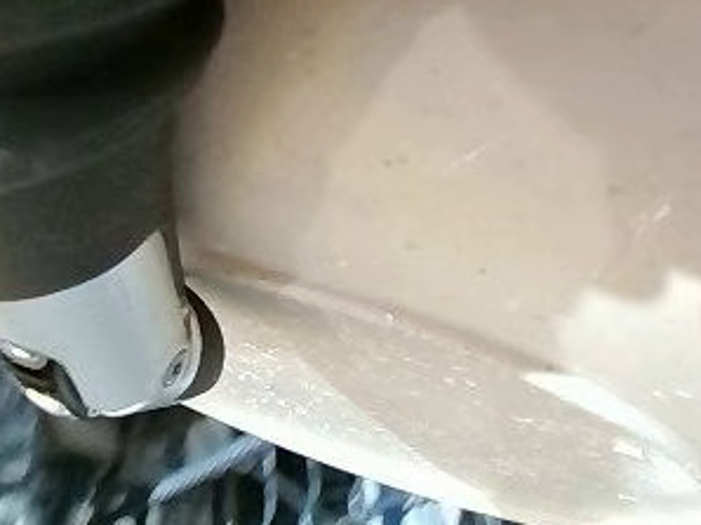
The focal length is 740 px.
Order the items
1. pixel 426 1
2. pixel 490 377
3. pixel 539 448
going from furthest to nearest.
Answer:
pixel 539 448 > pixel 490 377 > pixel 426 1

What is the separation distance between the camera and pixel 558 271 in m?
0.089

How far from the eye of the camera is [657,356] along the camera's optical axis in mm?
93

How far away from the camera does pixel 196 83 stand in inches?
3.10

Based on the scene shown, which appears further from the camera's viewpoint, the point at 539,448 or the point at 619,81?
the point at 539,448

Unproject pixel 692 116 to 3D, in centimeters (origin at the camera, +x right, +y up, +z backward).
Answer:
(3.8, 1.6, -8.2)

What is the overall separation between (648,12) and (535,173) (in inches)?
0.79

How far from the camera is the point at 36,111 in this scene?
6.6 centimetres

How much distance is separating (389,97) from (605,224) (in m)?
0.029

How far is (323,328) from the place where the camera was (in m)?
0.120

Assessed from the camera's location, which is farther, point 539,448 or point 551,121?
point 539,448

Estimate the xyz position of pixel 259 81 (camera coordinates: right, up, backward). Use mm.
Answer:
(-10, 21, -85)

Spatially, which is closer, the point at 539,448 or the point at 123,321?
the point at 123,321

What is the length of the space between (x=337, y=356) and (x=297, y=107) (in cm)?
6.4

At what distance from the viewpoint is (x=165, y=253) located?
102 millimetres

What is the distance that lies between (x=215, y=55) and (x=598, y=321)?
5.5 cm

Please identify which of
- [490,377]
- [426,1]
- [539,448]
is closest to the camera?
[426,1]

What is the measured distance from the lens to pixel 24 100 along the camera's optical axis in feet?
0.215

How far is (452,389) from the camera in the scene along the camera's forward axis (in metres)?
0.135

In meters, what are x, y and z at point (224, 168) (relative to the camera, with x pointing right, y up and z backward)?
(-0.016, 0.012, -0.091)

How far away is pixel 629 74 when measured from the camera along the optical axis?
8.1cm
